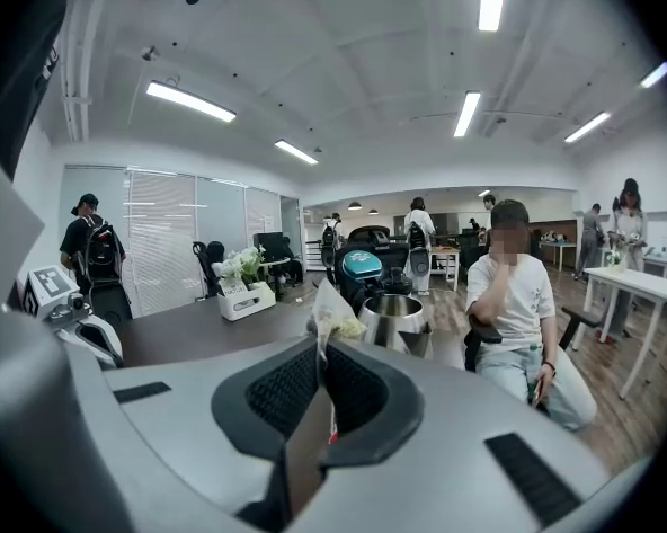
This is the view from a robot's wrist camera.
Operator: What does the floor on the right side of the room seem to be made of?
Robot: Wood or wood-look planks
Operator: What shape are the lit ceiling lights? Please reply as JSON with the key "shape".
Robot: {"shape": "long rectangle"}
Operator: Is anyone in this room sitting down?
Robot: Yes, someone is seated.
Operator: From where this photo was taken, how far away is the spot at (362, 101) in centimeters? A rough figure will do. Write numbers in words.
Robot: two hundred forty-three centimetres
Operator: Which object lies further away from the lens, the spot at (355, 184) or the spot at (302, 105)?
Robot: the spot at (355, 184)
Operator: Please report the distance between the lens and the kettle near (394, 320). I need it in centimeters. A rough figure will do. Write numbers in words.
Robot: twenty-three centimetres
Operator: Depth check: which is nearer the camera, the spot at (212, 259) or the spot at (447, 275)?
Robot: the spot at (212, 259)
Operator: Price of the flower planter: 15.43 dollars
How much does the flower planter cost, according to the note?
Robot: 15.43 dollars
